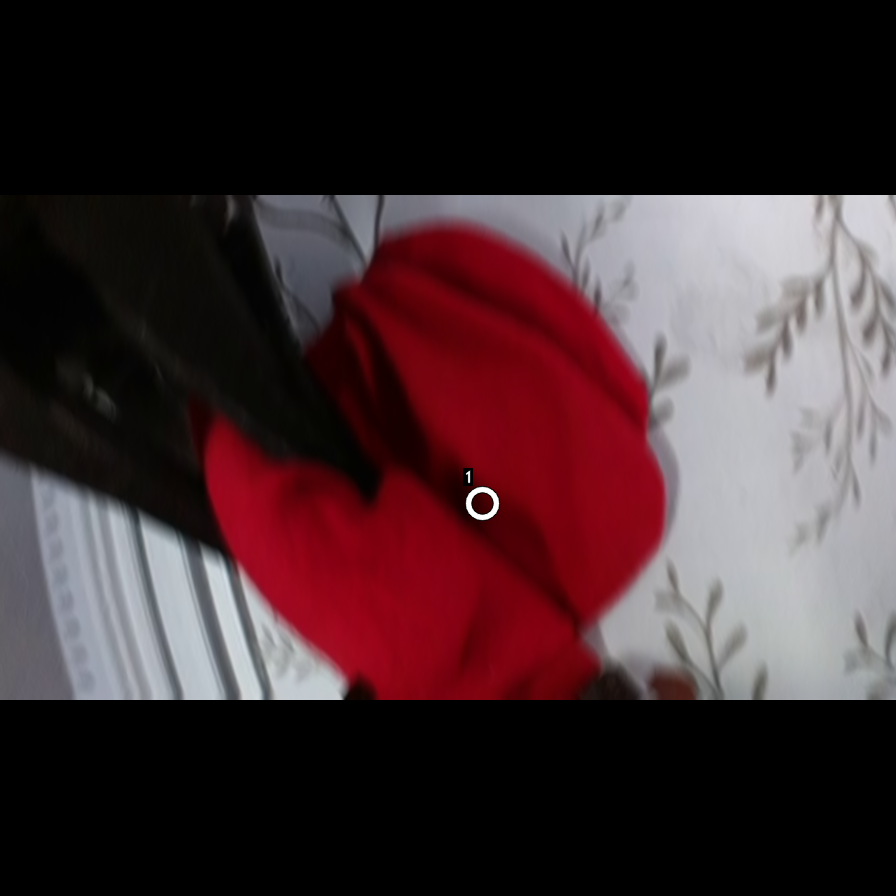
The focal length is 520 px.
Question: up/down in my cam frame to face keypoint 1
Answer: Up.

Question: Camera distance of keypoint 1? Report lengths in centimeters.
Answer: 9.1 cm.

